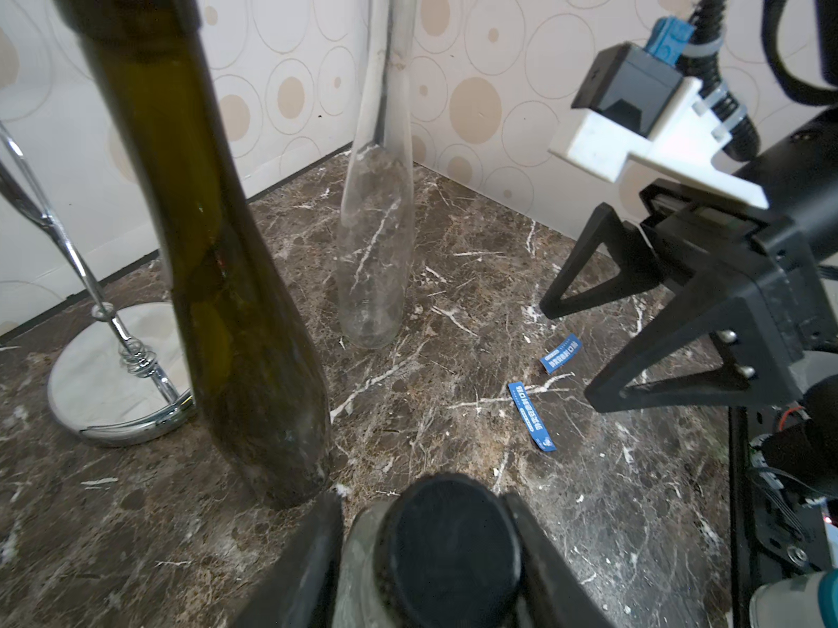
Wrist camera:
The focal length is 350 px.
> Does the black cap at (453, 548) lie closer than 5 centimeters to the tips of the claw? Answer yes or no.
Yes.
